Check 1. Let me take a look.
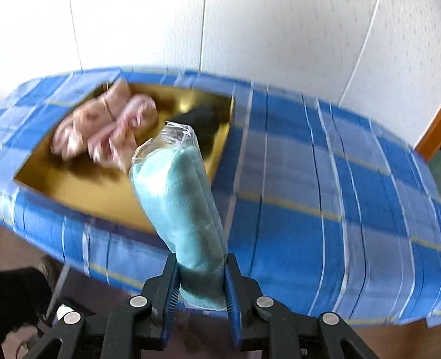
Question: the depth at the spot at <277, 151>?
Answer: 380 mm

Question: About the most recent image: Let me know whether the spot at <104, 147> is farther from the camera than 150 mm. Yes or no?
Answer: yes

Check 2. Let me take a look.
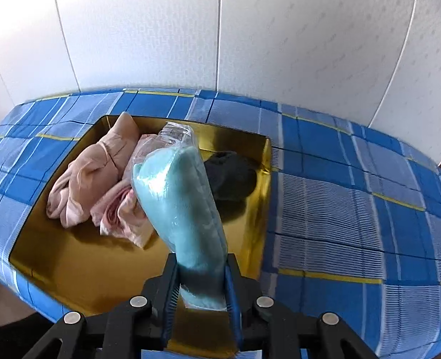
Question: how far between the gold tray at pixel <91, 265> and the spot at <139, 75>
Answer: 437 mm

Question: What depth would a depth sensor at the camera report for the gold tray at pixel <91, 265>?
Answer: 219 mm

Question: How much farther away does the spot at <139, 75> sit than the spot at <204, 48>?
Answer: 66 mm

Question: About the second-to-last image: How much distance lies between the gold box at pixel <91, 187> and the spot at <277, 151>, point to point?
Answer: 310 mm

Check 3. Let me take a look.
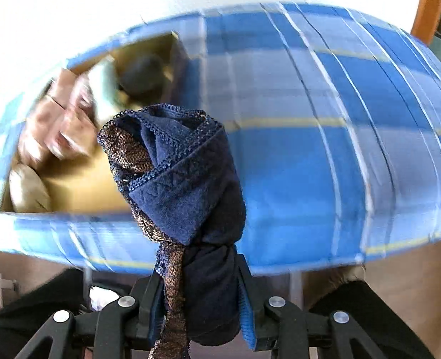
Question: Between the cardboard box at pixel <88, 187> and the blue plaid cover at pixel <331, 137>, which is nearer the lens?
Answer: the blue plaid cover

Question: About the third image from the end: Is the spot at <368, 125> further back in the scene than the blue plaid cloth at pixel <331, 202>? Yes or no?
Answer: yes

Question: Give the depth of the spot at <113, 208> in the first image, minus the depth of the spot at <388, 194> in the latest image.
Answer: 82 mm

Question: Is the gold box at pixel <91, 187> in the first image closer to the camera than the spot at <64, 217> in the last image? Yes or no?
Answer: no

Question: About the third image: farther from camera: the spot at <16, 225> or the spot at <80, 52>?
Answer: the spot at <80, 52>

